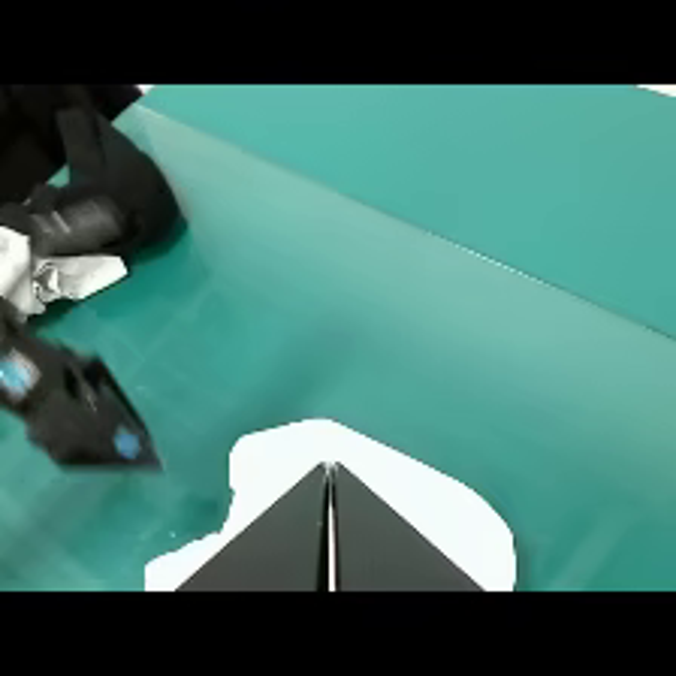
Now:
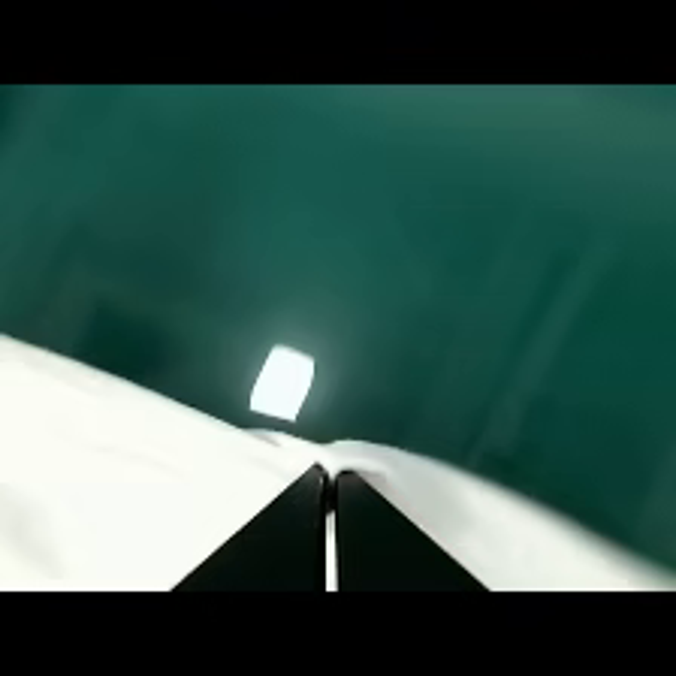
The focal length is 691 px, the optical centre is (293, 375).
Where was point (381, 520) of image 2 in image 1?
on the gripper
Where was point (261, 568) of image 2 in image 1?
on the gripper
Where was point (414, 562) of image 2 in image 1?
on the gripper
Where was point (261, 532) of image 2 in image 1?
on the gripper
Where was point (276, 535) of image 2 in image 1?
on the gripper
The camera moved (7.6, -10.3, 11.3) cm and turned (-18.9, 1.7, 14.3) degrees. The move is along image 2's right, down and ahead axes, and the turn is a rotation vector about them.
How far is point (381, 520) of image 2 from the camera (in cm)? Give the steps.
Same point in image 1: it moves with the camera, so can't triangulate
Depth by eye ≈ 13.0 cm
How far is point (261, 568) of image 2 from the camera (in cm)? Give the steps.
Same point in image 1: it moves with the camera, so can't triangulate
Depth by eye ≈ 11.1 cm
